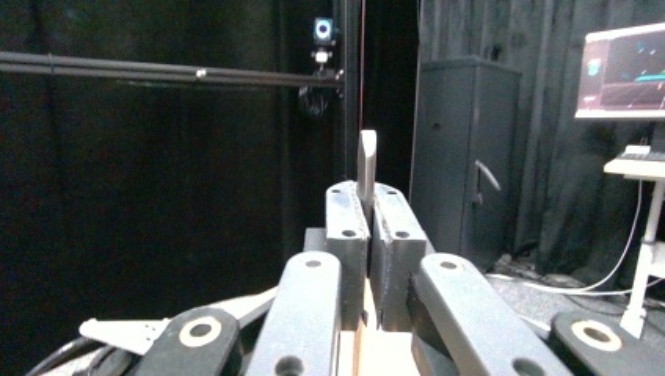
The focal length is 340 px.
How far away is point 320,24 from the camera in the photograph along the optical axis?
54.24 inches

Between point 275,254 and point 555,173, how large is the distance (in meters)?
1.496

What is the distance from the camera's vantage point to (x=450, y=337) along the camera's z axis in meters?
0.057

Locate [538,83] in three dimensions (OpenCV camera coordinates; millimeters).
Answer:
(1088, -548, 1780)

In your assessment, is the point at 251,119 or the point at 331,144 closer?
the point at 251,119

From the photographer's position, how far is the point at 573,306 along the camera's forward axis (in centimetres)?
158.2

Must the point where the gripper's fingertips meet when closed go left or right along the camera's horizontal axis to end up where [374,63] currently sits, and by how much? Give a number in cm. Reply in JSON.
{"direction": "right", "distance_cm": 17.4}

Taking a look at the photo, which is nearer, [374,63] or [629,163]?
[629,163]

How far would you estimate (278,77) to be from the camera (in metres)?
1.250

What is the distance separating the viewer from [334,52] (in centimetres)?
144.1

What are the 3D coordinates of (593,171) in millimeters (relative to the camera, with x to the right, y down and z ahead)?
(1285, -80, 1659)

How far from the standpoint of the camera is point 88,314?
3.491 feet

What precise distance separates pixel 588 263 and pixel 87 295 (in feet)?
7.152

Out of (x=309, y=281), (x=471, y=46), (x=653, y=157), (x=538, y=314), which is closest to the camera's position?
(x=309, y=281)

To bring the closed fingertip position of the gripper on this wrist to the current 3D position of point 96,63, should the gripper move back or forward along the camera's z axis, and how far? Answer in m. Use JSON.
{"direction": "forward", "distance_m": 0.842}

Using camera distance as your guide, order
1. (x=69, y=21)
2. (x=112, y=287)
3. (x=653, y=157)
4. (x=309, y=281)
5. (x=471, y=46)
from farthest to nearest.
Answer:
(x=471, y=46) → (x=653, y=157) → (x=112, y=287) → (x=69, y=21) → (x=309, y=281)

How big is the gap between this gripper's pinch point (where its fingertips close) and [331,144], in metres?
1.512

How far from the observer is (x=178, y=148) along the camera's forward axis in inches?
45.91

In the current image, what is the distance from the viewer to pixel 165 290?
3.961 ft

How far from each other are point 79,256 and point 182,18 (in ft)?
2.672

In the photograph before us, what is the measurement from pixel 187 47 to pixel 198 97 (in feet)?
0.535

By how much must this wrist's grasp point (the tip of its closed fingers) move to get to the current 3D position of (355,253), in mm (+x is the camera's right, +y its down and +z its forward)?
(-4, 8, -35)

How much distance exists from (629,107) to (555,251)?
0.800 meters

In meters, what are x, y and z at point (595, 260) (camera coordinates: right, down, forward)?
(1.320, 0.367, 1.695)

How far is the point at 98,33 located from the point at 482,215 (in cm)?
165.1

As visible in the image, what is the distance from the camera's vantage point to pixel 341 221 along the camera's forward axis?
83mm

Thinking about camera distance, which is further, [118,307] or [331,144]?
[331,144]
